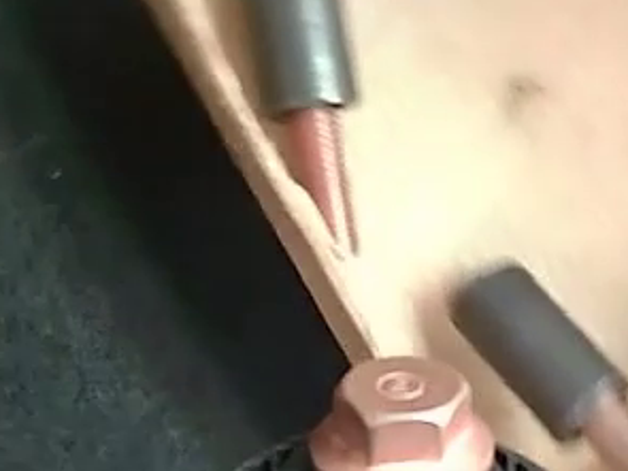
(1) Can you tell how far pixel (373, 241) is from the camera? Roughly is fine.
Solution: 18 cm
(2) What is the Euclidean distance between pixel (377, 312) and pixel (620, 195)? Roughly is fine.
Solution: 6 cm
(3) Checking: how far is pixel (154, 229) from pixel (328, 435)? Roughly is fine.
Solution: 7 cm
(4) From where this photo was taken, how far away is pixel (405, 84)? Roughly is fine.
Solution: 19 cm
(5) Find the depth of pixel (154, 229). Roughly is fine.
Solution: 18 cm
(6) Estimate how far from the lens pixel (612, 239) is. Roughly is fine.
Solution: 20 cm
